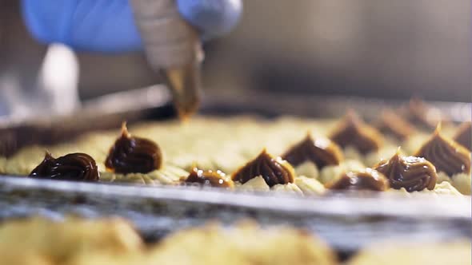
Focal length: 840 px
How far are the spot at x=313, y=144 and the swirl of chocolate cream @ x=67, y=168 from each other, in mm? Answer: 128
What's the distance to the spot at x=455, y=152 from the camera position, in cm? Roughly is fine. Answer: 37
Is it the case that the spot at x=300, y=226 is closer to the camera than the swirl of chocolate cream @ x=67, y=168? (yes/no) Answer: yes
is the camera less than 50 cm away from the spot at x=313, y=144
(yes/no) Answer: yes
